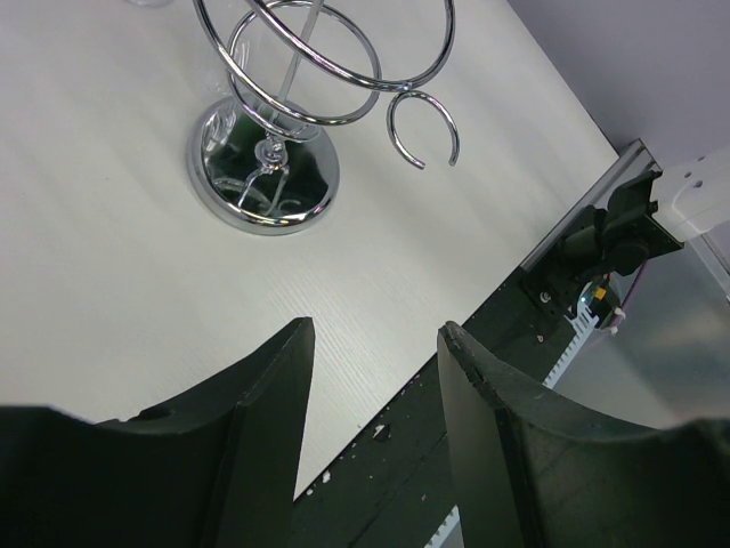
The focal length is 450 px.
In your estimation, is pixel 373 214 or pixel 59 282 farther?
pixel 373 214

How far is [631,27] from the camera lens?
658mm

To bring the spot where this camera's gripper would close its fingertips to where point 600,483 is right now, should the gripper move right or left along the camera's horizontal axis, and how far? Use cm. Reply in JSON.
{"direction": "right", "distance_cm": 2.4}

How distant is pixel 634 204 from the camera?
0.462 m

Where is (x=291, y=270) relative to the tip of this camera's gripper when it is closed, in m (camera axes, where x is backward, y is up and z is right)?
(-0.276, 0.024, -0.077)

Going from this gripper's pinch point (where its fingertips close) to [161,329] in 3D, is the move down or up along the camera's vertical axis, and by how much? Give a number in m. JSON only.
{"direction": "down", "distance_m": 0.026}

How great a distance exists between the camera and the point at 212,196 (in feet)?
1.311

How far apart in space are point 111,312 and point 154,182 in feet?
0.395

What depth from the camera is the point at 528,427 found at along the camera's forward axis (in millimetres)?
65

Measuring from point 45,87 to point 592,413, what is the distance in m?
0.473

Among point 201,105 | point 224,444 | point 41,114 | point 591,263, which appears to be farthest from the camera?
point 591,263

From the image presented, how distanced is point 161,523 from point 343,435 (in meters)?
0.368

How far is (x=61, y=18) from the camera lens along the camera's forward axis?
1.303 feet

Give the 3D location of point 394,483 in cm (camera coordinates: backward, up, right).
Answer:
(-40.8, -19.2, 2.1)

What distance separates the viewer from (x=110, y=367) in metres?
0.342

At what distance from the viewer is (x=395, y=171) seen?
1.671 feet

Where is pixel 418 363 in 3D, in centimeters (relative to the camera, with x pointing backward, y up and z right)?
(-45.6, -9.1, 4.8)

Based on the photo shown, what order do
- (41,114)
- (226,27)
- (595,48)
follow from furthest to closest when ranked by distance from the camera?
(595,48)
(226,27)
(41,114)

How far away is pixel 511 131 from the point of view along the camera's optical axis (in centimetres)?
61.4

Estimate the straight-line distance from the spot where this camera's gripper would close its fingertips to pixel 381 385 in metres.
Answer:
0.297

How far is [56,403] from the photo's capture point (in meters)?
0.322

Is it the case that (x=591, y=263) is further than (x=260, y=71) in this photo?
Yes

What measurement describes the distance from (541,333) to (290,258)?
0.310 metres

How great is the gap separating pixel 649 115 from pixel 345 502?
2.405 ft

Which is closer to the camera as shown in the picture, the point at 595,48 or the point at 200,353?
the point at 200,353

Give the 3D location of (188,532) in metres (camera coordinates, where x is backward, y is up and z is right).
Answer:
(-0.062, -0.036, -0.026)

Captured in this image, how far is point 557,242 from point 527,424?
55.8cm
